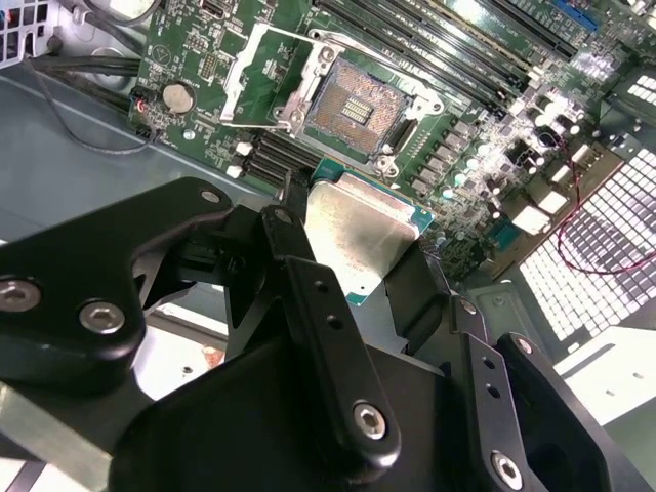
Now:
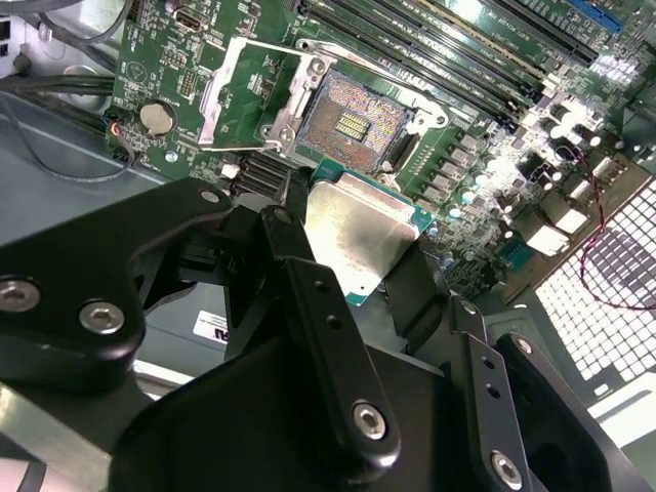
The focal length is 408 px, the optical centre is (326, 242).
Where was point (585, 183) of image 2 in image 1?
[566, 169]
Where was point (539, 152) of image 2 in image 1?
[525, 139]
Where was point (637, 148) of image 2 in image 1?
[612, 137]
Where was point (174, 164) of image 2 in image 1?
[191, 142]
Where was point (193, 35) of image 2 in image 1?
[215, 22]
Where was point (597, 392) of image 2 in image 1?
[569, 350]
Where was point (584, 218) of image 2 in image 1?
[564, 200]
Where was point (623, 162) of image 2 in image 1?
[600, 150]
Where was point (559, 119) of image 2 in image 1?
[543, 109]
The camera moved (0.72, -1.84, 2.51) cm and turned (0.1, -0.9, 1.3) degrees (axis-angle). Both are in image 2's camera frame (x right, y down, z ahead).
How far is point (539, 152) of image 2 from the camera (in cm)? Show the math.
Same point in image 1: (525, 139)
Lens distortion: small
With the camera's turn undone = (525, 139) rotated by (-0.1, 0.9, -1.3) degrees = (530, 134)
Shift in y = 134 - 152 = -18 px
Pixels from centre = 134 - 242 = -108 px
Depth = (focal length · move down - pixels from centre · move ahead) / shift = (408 · (-1.84) - (-108) · 2.51) / (-18) = (-750.72 - (-271.08)) / (-18) = -479.64 / (-18) = 26.6 cm
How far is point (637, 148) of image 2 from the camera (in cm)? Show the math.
Same point in image 1: (612, 137)
Lens distortion: small
With the camera's turn undone = (612, 137) rotated by (-0.1, 0.9, -1.3) degrees = (619, 130)
Shift in x = 619 - 637 = -18 px
Pixels from centre = 619 - 326 = 293 px
Depth = (focal length · move right - pixels from centre · move ahead) / shift = (408 · 0.72 - 293 · 2.51) / (-18) = (293.76 - 735.43) / (-18) = -441.67 / (-18) = 24.5 cm
